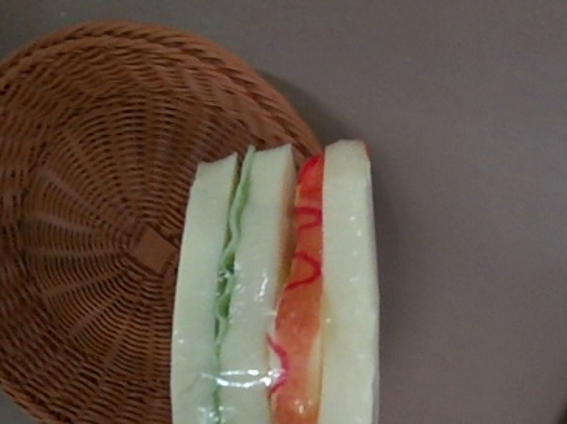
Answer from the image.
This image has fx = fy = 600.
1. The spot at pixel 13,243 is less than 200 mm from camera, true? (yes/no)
no
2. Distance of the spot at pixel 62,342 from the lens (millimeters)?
about 461 mm
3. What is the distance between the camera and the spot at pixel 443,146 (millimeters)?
about 391 mm
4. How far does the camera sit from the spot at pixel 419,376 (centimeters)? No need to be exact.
about 41 cm
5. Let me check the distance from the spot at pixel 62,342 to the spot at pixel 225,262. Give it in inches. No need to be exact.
about 15 in
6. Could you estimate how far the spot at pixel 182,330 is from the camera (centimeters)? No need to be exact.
about 13 cm
